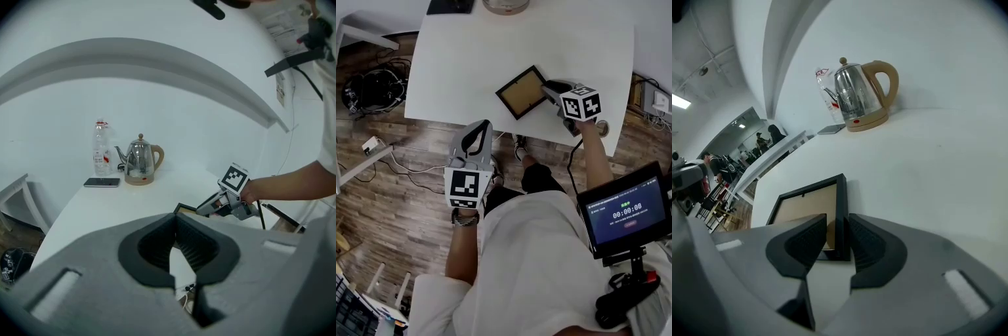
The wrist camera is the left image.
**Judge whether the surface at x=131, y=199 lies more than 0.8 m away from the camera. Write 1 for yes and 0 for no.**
0

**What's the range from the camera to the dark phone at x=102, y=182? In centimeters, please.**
It's 44.0 cm away.

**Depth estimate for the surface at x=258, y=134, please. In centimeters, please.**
83.3 cm.

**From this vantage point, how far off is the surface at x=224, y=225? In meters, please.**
Its depth is about 0.074 m.

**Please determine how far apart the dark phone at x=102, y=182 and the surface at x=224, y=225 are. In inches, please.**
approx 20.6 in

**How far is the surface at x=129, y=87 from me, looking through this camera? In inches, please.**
Somewhere near 18.4 in.

